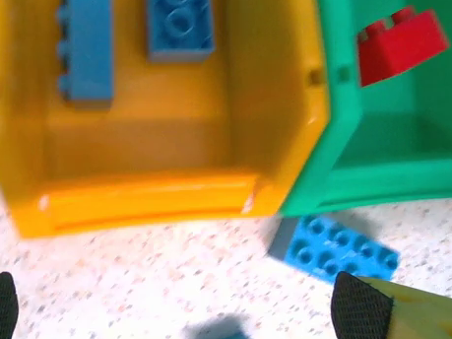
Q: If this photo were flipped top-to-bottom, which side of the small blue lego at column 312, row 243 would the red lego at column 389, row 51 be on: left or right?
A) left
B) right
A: B
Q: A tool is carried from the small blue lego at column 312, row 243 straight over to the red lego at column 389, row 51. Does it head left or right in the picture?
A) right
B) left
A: A
